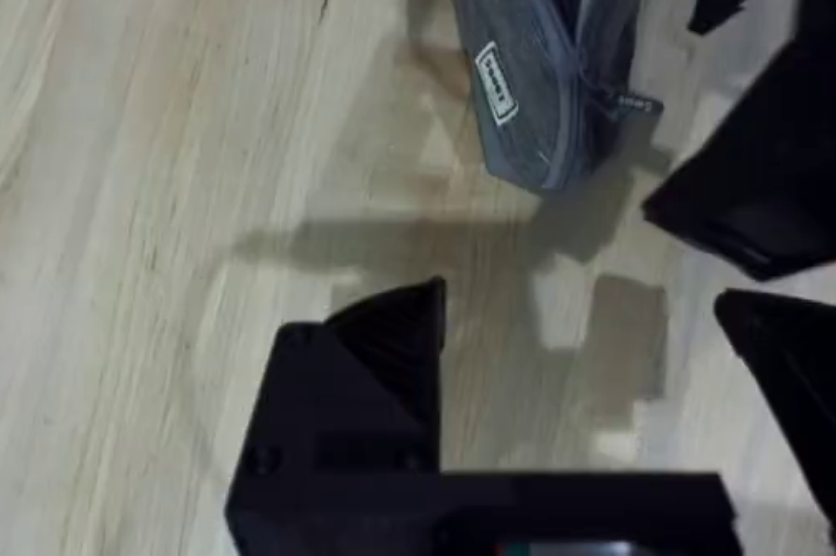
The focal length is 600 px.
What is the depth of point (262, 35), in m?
0.341
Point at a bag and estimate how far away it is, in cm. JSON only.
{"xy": [545, 13], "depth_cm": 25.5}
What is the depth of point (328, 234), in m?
0.335
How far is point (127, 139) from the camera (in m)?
0.333
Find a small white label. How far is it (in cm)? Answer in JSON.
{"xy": [491, 69], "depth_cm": 30.6}
